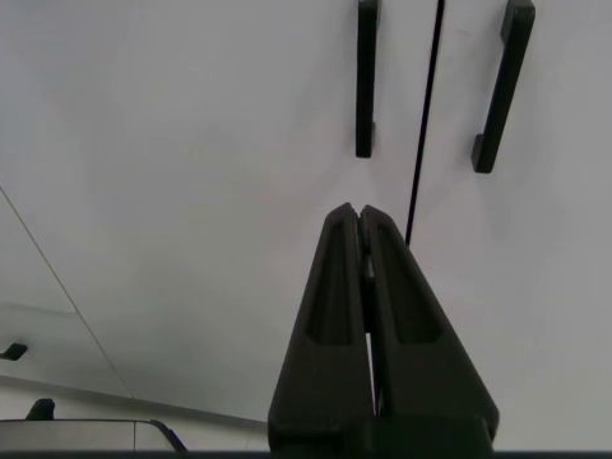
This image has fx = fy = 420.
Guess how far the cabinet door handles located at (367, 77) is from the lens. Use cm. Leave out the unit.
25.2
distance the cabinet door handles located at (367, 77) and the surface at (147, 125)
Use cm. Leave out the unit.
18.3
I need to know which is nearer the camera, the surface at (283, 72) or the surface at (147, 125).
surface at (283, 72)
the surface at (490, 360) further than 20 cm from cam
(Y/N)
Y.
